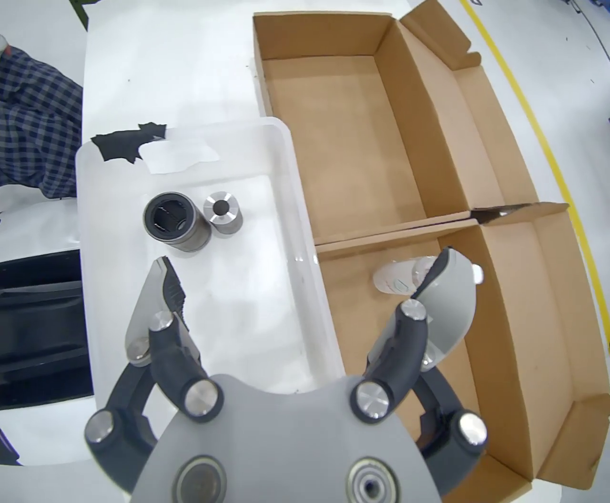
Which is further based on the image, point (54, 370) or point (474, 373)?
point (54, 370)

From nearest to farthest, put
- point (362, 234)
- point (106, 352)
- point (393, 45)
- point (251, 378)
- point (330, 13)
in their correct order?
1. point (106, 352)
2. point (362, 234)
3. point (251, 378)
4. point (330, 13)
5. point (393, 45)

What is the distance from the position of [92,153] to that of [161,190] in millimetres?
93

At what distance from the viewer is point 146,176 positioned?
0.26 m

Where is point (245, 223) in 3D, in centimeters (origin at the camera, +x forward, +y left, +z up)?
(30.1, 6.8, 2.5)

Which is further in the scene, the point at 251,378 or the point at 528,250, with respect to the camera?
the point at 528,250

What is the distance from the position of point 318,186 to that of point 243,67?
0.23 metres

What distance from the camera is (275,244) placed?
0.30 metres

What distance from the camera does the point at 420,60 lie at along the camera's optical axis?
0.32 metres

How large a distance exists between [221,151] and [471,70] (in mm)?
531

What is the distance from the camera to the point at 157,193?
29.2cm

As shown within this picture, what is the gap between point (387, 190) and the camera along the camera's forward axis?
330mm

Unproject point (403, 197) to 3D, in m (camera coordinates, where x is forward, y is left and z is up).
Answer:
(0.331, -0.158, 0.067)

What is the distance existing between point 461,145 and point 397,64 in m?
0.16

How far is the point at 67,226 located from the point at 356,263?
0.61 meters

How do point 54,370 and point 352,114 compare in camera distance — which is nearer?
point 352,114

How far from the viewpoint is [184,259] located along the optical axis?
283mm

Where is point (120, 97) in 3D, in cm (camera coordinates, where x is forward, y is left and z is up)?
(31.2, 25.4, 21.1)

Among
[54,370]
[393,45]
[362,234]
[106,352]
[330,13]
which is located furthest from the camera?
[54,370]

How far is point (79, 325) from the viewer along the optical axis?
0.51 meters

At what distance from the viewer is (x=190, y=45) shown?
34.2 centimetres

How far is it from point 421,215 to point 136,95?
1.479 ft

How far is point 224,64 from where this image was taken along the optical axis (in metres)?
0.34
